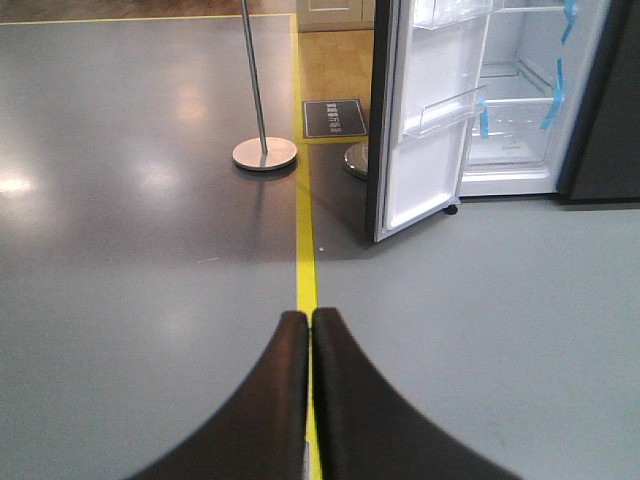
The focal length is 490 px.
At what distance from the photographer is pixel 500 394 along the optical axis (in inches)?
43.85

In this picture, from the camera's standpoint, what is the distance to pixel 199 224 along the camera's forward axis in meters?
1.709

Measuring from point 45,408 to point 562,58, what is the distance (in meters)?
1.769

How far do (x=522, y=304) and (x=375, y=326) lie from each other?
0.407 metres

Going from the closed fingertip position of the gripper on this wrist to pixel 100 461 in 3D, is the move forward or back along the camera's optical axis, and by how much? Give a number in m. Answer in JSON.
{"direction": "forward", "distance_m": 0.904}

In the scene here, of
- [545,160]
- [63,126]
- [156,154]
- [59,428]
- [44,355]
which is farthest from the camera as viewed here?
[63,126]

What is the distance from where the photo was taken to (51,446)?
3.468ft

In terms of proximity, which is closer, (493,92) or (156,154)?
(493,92)

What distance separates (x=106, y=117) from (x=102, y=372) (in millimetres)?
1676

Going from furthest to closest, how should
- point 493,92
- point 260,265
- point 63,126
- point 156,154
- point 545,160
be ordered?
point 63,126, point 156,154, point 493,92, point 545,160, point 260,265

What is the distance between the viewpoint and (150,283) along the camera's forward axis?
4.822ft

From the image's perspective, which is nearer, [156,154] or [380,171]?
[380,171]

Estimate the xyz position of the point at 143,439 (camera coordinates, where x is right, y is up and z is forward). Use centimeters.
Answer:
(-35.0, -46.9, 106.2)

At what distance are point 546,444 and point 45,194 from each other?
1841mm

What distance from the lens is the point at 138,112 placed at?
256.2 centimetres

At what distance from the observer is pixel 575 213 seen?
1.670 metres

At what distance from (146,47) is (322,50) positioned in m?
1.272

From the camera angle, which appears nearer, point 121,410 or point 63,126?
point 121,410

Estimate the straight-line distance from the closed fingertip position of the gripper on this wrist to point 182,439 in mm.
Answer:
1066

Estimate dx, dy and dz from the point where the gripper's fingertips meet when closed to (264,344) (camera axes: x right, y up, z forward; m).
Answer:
(-0.110, -0.288, 1.135)

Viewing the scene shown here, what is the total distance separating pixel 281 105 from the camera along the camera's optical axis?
257.8 centimetres

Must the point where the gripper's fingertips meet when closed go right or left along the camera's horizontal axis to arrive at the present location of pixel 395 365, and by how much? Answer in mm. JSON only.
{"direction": "right", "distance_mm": 210}

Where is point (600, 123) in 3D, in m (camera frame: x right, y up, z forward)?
(0.895, 0.294, 1.521)

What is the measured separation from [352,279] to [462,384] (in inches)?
16.88

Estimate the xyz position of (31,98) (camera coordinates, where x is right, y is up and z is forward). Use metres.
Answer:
(-1.548, 0.680, 2.792)

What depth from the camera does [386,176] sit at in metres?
1.365

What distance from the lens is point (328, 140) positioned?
2.212m
